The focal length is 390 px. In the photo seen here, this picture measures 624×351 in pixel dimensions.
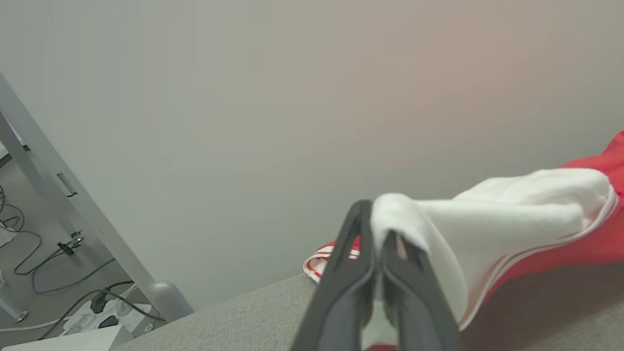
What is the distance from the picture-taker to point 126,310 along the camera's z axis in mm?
1014

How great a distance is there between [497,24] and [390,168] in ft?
0.775

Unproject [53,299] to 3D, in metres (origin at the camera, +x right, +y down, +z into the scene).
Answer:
(-0.760, 0.367, 1.205)

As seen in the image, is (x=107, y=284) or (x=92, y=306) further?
(x=107, y=284)

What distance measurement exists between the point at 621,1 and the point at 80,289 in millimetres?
1434

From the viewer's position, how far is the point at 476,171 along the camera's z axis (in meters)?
0.569

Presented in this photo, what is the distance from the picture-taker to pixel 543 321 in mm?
234

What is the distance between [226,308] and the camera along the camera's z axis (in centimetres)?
38.3

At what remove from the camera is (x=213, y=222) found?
59.1cm

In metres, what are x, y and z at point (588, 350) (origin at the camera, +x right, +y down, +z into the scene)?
(0.167, 0.107, 0.208)

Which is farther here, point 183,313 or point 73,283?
point 73,283

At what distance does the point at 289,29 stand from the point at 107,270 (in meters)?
1.085

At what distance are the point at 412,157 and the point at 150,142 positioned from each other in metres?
0.355

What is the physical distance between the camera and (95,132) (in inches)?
20.16

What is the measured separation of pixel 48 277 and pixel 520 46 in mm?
1495

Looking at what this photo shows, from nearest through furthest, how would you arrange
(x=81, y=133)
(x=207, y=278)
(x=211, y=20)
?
1. (x=211, y=20)
2. (x=81, y=133)
3. (x=207, y=278)

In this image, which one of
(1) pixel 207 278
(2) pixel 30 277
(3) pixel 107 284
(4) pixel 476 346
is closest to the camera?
(4) pixel 476 346

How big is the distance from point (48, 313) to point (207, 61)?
1053 millimetres

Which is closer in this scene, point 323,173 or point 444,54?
point 444,54

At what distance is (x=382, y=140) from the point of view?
538 millimetres

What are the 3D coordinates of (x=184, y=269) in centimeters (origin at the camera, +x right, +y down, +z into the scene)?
(-19.9, 14.9, 63.4)

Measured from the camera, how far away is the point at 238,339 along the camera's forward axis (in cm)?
32.8

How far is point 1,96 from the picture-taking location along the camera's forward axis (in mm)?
486
